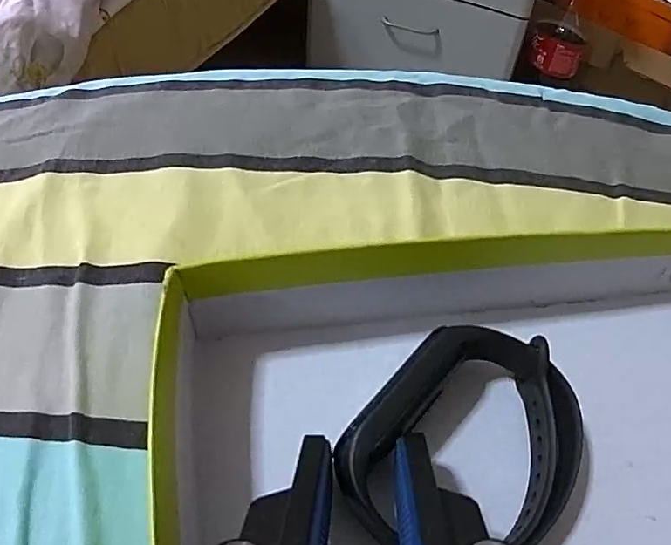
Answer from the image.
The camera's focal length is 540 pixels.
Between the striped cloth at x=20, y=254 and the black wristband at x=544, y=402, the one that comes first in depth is the black wristband.
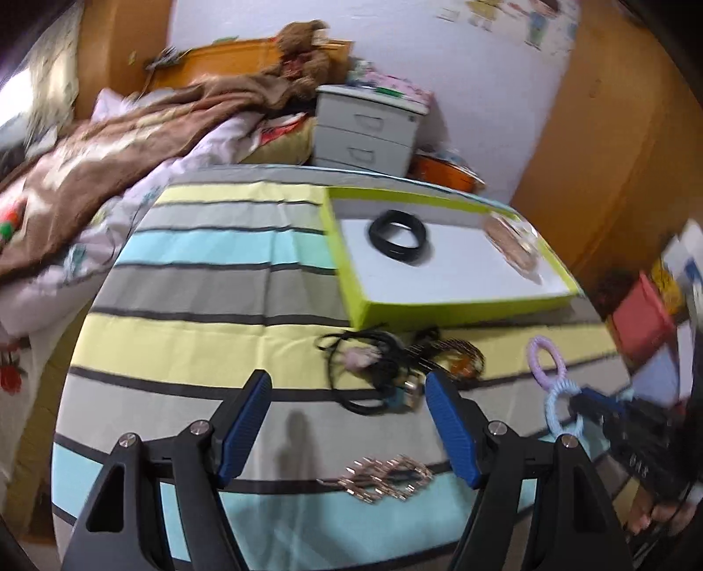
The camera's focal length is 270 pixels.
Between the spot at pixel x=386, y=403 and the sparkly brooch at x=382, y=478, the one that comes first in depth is the sparkly brooch at x=382, y=478.
